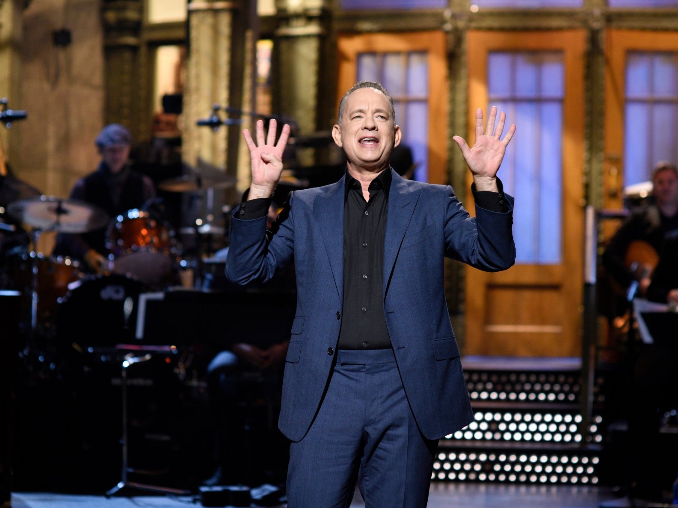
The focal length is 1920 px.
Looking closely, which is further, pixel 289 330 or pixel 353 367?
pixel 289 330

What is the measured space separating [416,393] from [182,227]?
10760 mm

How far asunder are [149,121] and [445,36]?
9.00 feet

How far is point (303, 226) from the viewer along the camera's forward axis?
5260 millimetres

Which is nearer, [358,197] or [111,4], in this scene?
[358,197]

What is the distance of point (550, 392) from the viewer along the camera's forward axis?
43.6 feet

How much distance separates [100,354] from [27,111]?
5.88m

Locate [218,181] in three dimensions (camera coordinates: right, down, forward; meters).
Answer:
(-0.83, -0.50, 13.22)

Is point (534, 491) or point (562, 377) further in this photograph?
point (562, 377)

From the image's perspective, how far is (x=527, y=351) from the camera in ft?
53.4

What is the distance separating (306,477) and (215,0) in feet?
36.7

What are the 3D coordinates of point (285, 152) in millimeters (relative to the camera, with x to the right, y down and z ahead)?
(-377, -723, 13653)

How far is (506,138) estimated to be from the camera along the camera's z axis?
194 inches

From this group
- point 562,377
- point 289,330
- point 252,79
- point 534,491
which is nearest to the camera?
point 289,330

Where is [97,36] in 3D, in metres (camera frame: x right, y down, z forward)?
(-2.22, -2.00, 17.68)

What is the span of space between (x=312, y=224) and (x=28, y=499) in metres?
4.96

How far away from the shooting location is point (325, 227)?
5161mm

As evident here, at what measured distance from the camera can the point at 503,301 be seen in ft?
54.0

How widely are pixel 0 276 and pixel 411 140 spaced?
4.97m

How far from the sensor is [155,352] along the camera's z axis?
37.4ft

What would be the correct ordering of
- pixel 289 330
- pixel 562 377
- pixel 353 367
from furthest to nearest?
pixel 562 377 > pixel 289 330 > pixel 353 367

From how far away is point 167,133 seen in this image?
16.9 meters

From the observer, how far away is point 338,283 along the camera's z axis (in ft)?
16.5
